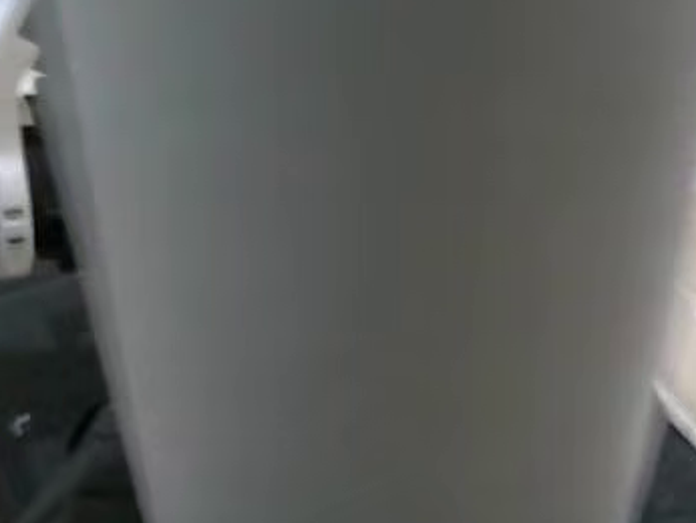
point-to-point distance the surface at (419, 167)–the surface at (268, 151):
0.9 centimetres
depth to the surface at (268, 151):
4.7 centimetres
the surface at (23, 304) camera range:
34.3 centimetres
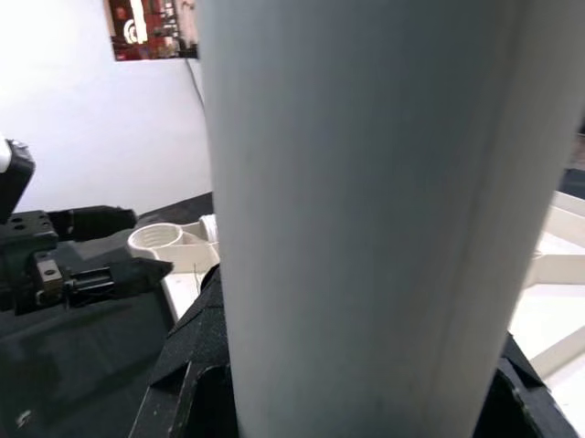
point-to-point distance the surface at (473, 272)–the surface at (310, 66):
3.3 centimetres
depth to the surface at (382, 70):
3.9 centimetres
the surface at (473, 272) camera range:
4.9 centimetres
